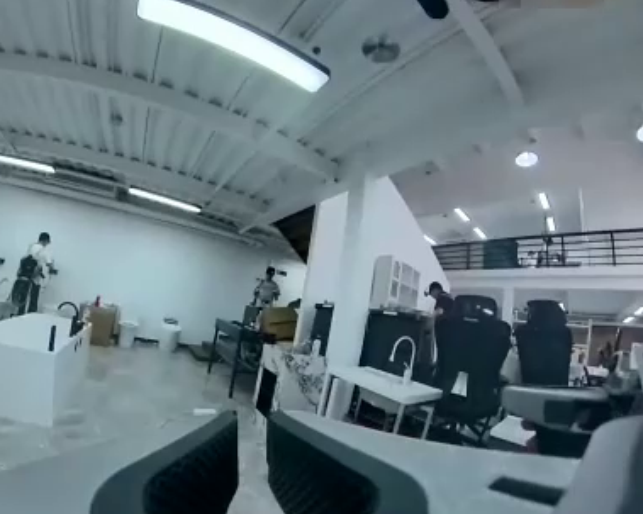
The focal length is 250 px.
camera-to-point at x=370, y=341 distance: 2.23 m
measured depth of the point at x=436, y=112: 2.00 m
extra depth of the point at x=211, y=341 over the point at x=240, y=331: 1.65 m
the point at x=85, y=338 depth estimate: 1.79 m
the point at x=50, y=255 depth estimate: 2.57 m
distance between the point at x=211, y=341 and the point at x=370, y=341: 3.41 m
the point at x=68, y=331 depth: 1.45 m
